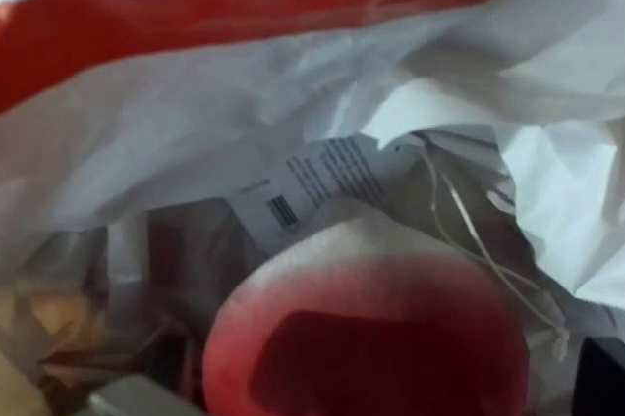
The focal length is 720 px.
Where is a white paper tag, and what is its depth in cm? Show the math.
Position in the image: (336, 169)
Edge pixels: (241, 221), (403, 147)
Apparent size = sqrt((403 - 241)^2 + (221 - 147)^2) = 178 px
Actual size: about 4.8 cm
Distance = focal length * actual size / apparent size = 720 * 4.8 / 178 = 19.4 cm
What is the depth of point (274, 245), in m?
0.205
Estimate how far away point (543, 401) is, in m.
0.223
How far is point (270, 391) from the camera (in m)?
0.158
